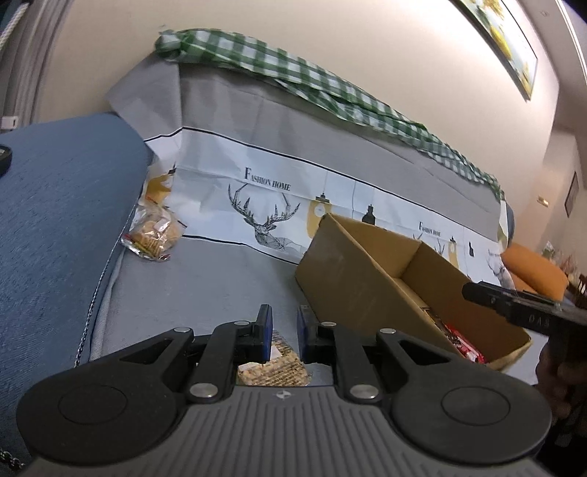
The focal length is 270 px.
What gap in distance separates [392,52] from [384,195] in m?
0.549

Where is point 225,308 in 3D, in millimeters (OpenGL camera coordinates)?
(-77, -81, -336)

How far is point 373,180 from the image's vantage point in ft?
2.468

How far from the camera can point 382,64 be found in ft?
2.472

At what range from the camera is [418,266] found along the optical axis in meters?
0.555

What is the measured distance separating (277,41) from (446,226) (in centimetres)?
87.6

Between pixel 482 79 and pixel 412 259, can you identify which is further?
pixel 482 79

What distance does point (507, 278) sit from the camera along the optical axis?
1012 mm

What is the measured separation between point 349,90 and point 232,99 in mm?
335

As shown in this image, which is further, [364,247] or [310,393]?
[364,247]

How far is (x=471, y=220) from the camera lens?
3.312 ft

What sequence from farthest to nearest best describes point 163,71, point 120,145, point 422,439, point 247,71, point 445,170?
point 445,170 > point 247,71 > point 163,71 > point 120,145 > point 422,439

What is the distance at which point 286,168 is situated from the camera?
64.6cm

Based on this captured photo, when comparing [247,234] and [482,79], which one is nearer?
[247,234]

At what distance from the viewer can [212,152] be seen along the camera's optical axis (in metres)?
0.552

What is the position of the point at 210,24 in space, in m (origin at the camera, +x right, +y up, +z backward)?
(-0.218, 0.631, -0.569)

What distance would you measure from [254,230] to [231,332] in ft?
1.646

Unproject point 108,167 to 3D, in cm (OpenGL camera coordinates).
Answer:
(-19.4, 8.4, -24.3)

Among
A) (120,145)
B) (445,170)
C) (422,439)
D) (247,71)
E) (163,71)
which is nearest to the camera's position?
(422,439)

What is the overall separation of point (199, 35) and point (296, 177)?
426 mm

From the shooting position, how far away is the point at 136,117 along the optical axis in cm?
42.9

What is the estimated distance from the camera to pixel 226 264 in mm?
422

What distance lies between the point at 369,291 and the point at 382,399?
27.0 cm
